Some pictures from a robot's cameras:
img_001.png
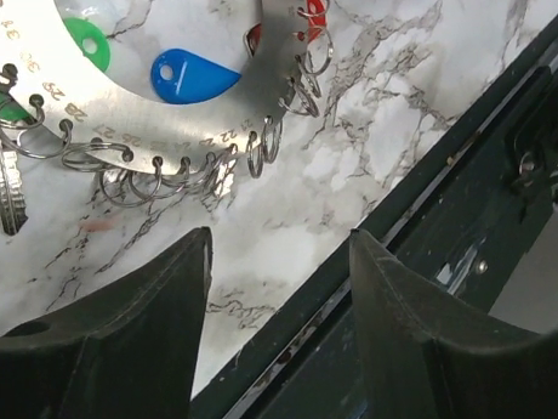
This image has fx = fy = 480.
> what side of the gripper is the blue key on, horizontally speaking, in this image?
left
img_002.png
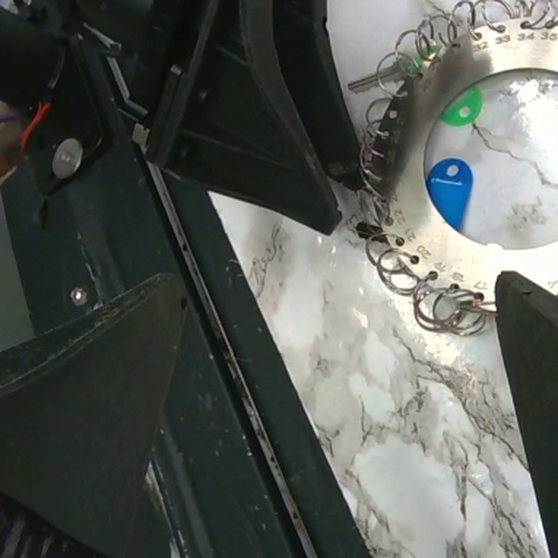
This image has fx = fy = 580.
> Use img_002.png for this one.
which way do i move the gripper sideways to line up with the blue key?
right
